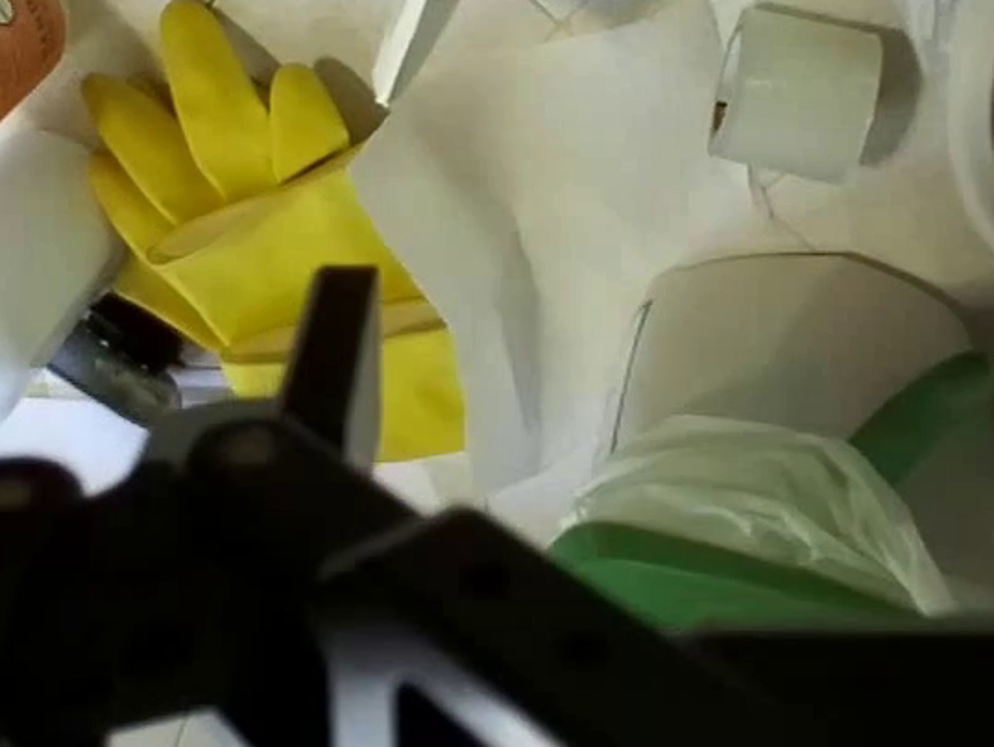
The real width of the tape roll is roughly 2.1 in.
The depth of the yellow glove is 21.2 in.
